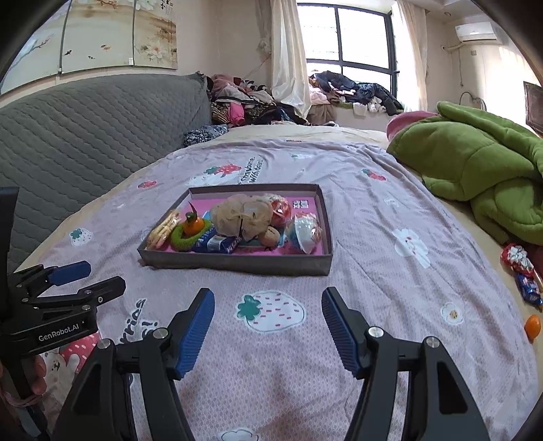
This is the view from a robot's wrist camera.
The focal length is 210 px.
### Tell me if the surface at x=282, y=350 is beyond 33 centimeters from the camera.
no

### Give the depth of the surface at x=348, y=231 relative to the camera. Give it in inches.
13.5 inches

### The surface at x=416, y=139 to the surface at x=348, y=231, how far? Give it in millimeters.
526 millimeters

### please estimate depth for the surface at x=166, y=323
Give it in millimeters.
216 millimeters

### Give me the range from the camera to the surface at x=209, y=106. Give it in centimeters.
151.6 centimeters

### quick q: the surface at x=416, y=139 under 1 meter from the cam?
yes

